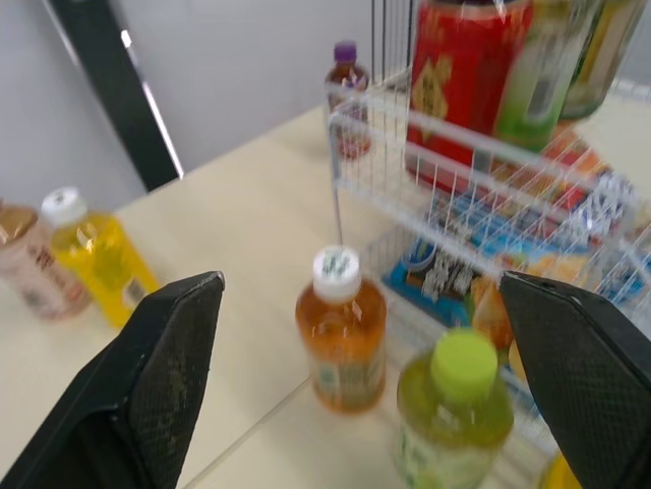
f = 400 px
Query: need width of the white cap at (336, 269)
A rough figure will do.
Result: 3 centimeters
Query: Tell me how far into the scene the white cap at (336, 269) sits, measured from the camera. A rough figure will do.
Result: 24 centimeters
